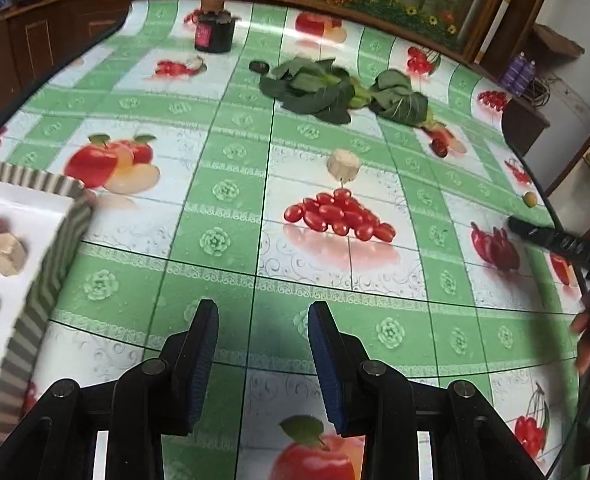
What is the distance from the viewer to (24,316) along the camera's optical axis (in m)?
0.11

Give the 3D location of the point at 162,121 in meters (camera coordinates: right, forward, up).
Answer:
(-0.128, 0.265, 0.117)

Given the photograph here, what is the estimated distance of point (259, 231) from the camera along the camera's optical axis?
0.22 metres

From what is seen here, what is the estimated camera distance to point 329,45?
46.2cm

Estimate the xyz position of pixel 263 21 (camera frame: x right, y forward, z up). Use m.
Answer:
(-0.044, 0.434, 0.376)

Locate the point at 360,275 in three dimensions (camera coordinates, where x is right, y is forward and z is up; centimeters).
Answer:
(4.8, 22.3, -2.6)

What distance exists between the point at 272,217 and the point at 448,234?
17.8 centimetres

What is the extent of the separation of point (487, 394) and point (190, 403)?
236 millimetres

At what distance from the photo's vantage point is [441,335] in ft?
0.69

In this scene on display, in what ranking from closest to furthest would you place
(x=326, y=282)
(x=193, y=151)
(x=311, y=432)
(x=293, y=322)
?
(x=311, y=432), (x=293, y=322), (x=326, y=282), (x=193, y=151)

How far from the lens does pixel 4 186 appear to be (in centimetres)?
15.0

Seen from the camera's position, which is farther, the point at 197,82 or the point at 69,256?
the point at 197,82

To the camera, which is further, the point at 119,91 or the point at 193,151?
the point at 119,91

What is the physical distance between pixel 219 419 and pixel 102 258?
12.5 cm

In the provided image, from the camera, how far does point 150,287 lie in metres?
0.17

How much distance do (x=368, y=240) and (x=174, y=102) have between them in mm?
241

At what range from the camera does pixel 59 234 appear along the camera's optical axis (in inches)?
5.41

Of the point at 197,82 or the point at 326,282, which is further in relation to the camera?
the point at 197,82

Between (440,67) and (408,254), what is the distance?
1.478ft

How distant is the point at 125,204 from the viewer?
202 millimetres

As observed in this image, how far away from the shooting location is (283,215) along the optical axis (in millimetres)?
235

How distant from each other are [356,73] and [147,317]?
0.48 metres

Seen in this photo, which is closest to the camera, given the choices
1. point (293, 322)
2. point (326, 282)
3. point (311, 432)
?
point (311, 432)
